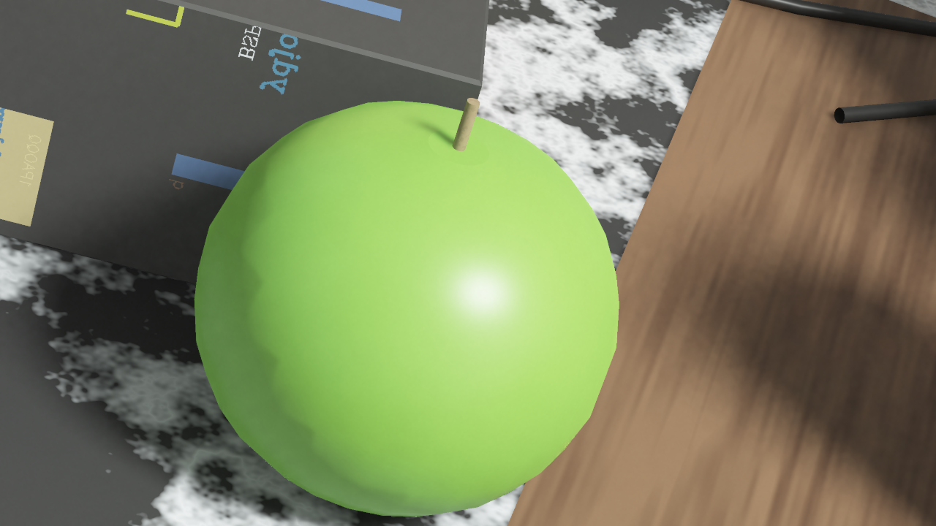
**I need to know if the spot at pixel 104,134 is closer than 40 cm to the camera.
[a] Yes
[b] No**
b

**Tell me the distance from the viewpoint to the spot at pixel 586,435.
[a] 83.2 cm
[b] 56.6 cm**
b

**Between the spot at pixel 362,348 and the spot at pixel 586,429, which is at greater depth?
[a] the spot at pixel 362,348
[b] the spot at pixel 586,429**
b

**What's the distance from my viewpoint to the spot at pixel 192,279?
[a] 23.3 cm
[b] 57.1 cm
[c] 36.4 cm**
b

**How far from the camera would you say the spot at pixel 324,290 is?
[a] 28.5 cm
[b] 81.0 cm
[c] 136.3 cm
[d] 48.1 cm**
d

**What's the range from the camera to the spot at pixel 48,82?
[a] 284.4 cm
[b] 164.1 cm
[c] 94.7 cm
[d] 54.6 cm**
d

